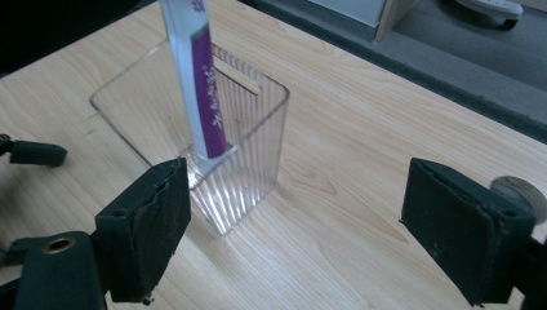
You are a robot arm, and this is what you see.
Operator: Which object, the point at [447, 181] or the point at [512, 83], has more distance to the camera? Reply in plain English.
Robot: The point at [512, 83] is farther.
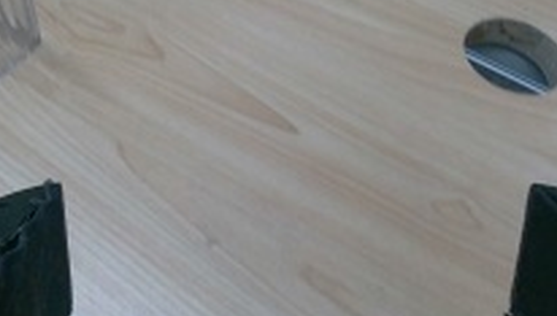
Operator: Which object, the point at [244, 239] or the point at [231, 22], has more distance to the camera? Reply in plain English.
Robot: The point at [231, 22] is farther.
